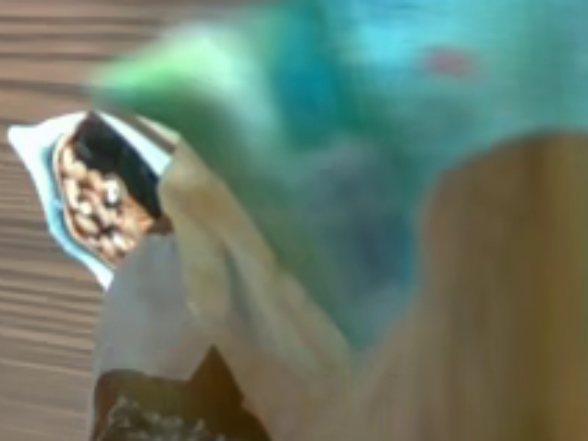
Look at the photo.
> Distance of the spot at pixel (187, 73) relative to the spot at pixel (467, 45) in inches? Number only.
2.7
> Distance of the spot at pixel (42, 436) relative to the spot at pixel (59, 95) in inches? Number only.
3.9
> Distance of the spot at pixel (536, 18) relative to the spot at pixel (9, 389) in inches? Number only.
6.9
> From where this photo was taken, how far away is the spot at pixel (187, 73) in inches? Number only.
8.0
> How far is the spot at pixel (42, 436) from me, looking through this camera in inches? Number only.
10.0
> which one closer to camera, the spot at pixel (59, 95) or the spot at pixel (9, 389)?
spot at pixel (59, 95)
> What is the depth value of the spot at pixel (467, 45) in inches? Number only.
6.3
